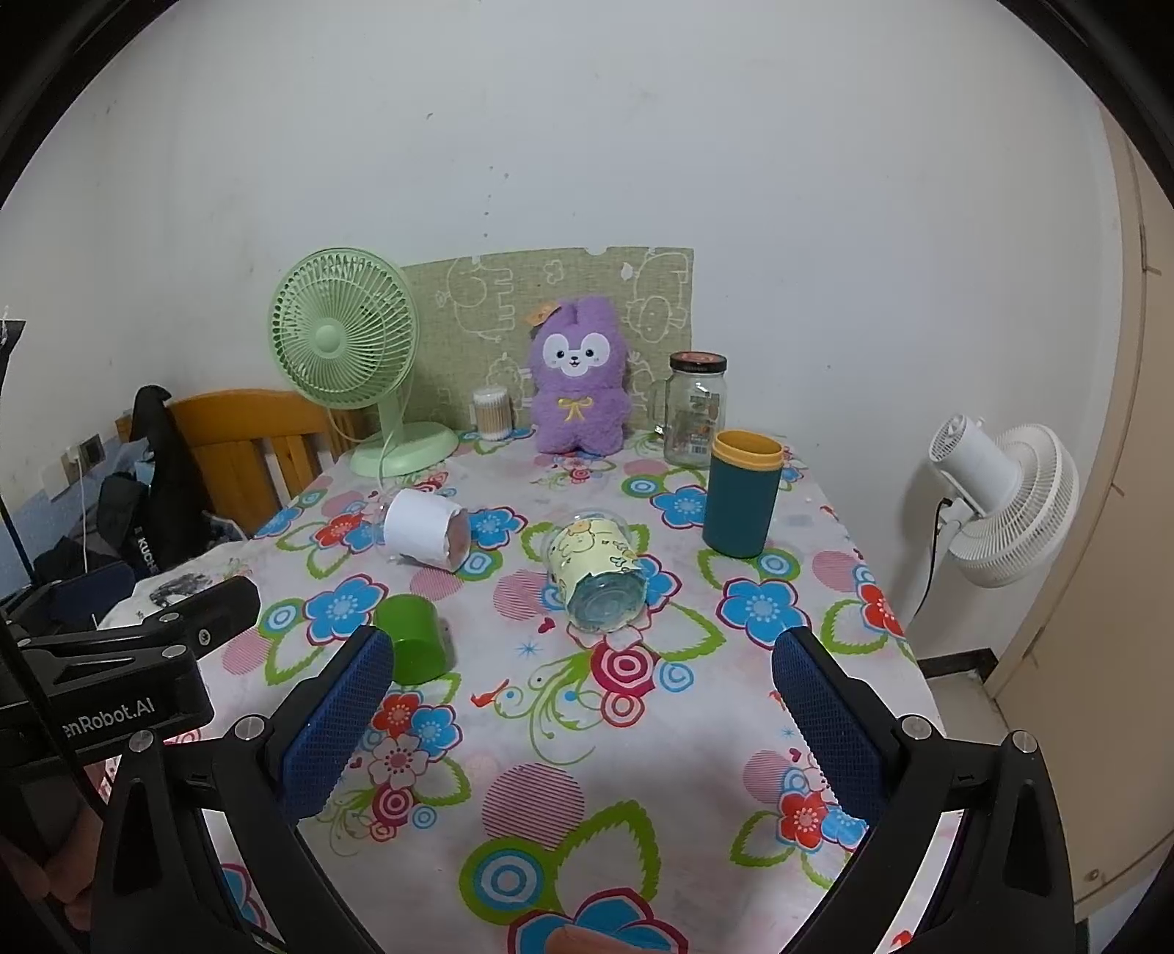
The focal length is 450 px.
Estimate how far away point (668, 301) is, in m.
0.611
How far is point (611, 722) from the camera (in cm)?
26.8
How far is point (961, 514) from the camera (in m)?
0.534
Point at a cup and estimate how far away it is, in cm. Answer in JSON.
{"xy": [748, 461], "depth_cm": 36.1}
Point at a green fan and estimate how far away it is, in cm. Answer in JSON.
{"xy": [344, 323], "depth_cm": 45.5}
